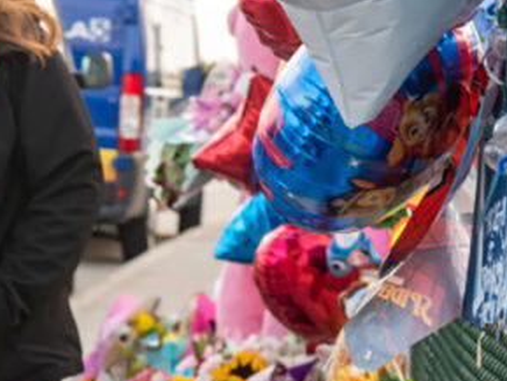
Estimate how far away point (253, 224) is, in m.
4.949
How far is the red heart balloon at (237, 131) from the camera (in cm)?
448.4
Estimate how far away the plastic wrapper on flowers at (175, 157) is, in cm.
670.7
